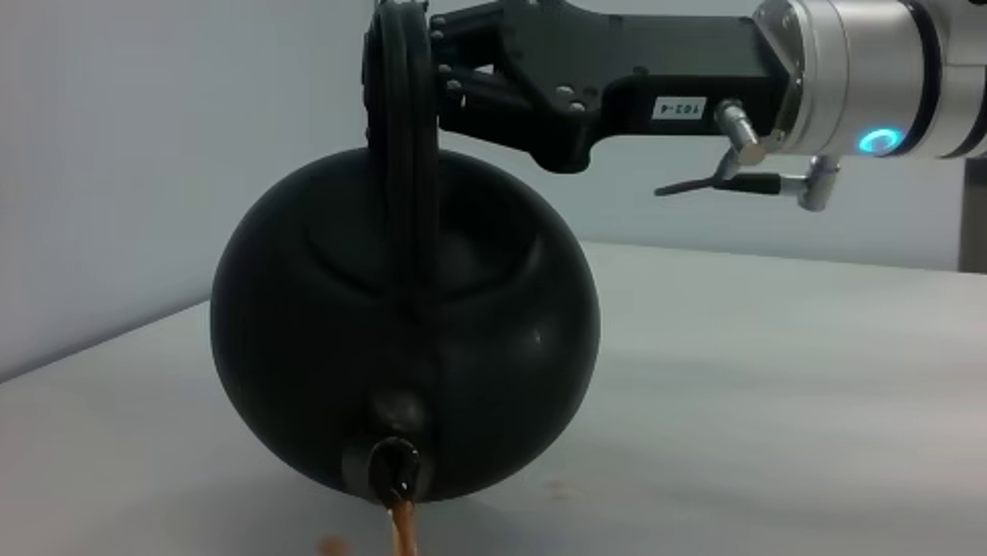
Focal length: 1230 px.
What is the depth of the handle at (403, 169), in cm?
36.0
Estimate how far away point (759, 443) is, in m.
0.508
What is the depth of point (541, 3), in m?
0.409
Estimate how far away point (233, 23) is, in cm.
77.4
